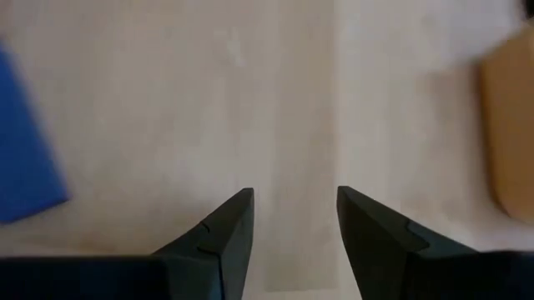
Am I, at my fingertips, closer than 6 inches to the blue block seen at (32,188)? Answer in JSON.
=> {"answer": true}
